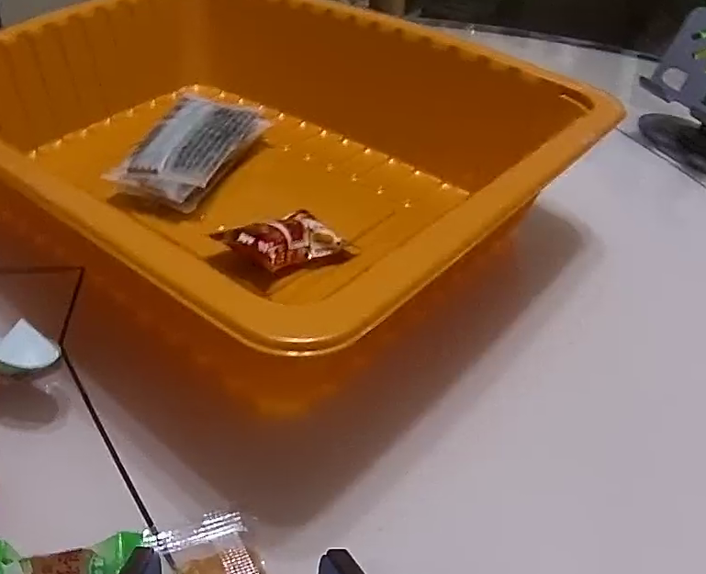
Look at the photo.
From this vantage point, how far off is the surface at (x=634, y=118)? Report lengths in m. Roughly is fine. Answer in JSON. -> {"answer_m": 0.45}
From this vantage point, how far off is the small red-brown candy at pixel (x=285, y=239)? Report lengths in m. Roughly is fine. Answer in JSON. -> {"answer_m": 0.26}
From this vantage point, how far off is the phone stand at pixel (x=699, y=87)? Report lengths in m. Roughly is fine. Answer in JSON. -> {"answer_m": 0.38}
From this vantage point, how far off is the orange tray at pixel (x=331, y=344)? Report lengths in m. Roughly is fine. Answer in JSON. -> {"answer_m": 0.15}
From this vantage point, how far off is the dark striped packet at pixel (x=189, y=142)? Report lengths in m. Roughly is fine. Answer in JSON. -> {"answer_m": 0.30}
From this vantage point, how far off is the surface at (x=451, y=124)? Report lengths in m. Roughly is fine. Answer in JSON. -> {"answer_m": 0.32}
